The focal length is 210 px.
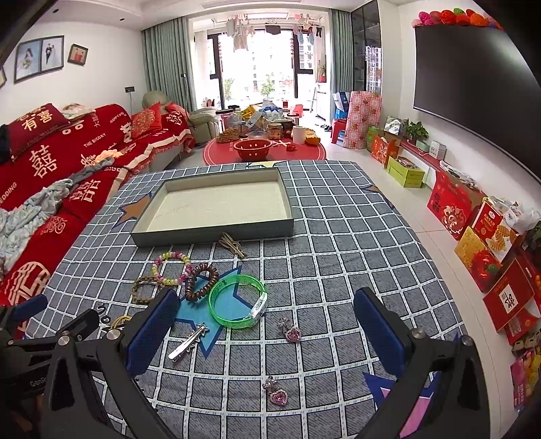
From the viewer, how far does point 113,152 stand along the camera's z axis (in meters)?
1.215

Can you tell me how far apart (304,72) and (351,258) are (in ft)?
16.273

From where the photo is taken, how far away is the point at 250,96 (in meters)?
3.968

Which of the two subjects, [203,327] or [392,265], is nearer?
[203,327]

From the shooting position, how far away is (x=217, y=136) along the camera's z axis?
1.213 m

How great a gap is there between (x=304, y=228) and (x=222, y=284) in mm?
170

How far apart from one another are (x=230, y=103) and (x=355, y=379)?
5.008m

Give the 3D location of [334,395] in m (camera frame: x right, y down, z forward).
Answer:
(0.070, 0.167, 0.153)

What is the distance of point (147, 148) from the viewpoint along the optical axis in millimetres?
1414

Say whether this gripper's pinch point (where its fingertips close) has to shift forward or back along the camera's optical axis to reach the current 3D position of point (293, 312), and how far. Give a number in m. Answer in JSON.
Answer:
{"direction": "forward", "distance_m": 0.107}

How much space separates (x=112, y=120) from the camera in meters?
1.523

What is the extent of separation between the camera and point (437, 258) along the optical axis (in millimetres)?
946

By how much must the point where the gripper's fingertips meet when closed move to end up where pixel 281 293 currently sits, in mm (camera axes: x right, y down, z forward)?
(20, 44, 129)

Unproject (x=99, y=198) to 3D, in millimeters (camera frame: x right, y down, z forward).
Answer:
(-916, -177, 875)

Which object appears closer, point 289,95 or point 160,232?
point 160,232

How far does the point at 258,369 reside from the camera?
0.601ft

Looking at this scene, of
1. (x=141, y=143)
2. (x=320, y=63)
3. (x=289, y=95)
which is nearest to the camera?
(x=141, y=143)

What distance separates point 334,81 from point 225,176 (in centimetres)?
327.9

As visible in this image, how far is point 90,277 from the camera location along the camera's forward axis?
0.279 metres

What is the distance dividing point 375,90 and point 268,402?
3008 millimetres

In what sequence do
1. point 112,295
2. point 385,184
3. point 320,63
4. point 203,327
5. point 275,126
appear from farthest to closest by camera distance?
point 320,63
point 385,184
point 275,126
point 112,295
point 203,327

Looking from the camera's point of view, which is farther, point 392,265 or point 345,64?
point 345,64

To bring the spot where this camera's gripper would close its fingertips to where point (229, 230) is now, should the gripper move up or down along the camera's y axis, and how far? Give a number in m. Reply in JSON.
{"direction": "up", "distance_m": 0.036}

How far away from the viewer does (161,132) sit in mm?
1735

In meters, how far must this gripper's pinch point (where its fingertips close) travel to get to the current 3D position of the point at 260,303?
0.120

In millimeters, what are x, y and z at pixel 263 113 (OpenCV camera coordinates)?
(-10, -809, 1271)

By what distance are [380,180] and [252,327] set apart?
1.919 metres
